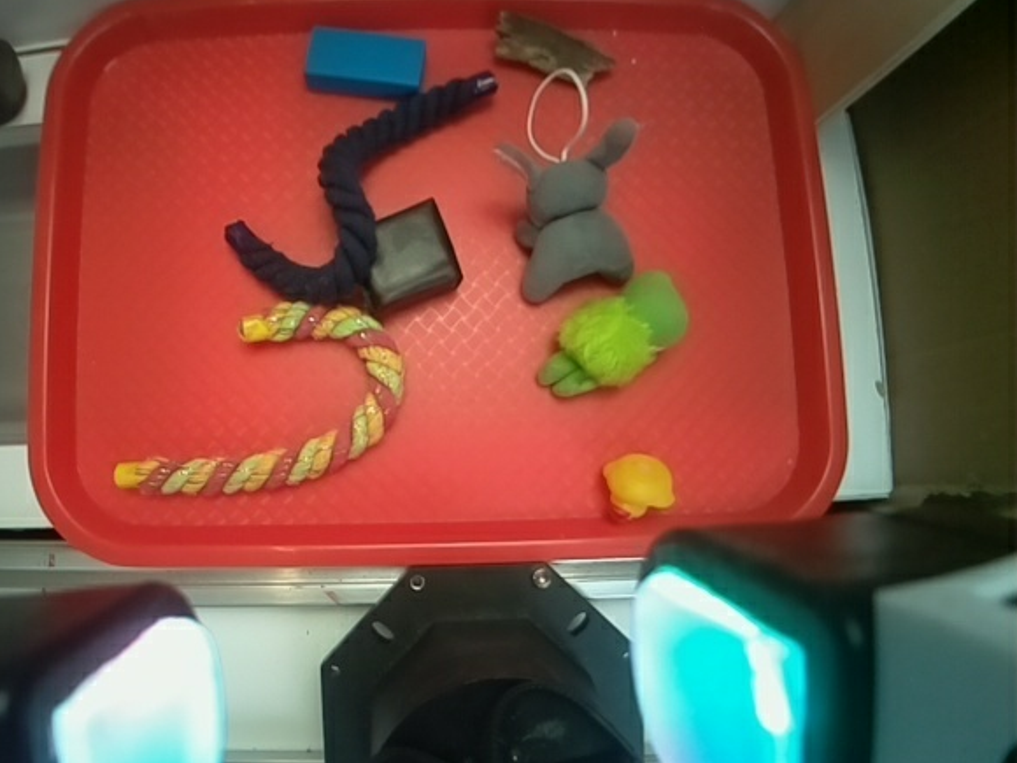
### The small black block near (414, 251) — how wide is it in reality? Tell me briefly.
4 centimetres or so.

### How far from the camera would you say the red tray near (426, 542) is? Tell me briefly.
Depth: 27 centimetres.

